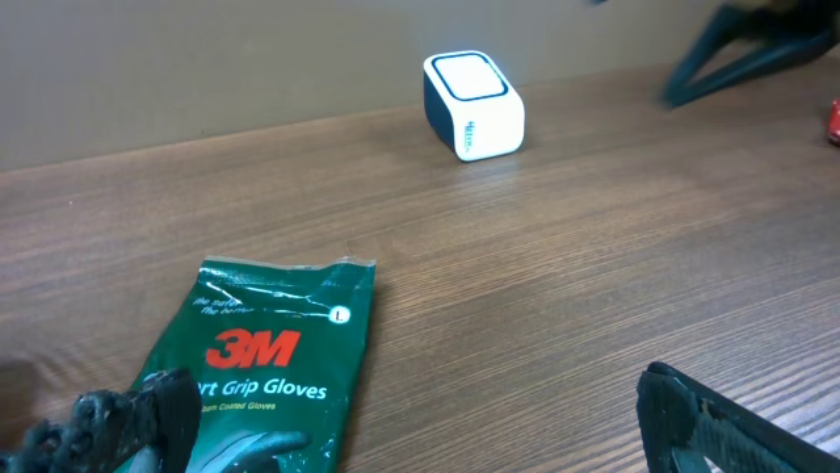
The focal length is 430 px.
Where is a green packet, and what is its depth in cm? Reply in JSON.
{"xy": [267, 330], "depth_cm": 27.9}
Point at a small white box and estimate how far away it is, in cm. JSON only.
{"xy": [474, 104], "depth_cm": 46.2}
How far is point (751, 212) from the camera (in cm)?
40.2
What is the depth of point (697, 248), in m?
0.362
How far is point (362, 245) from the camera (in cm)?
37.4
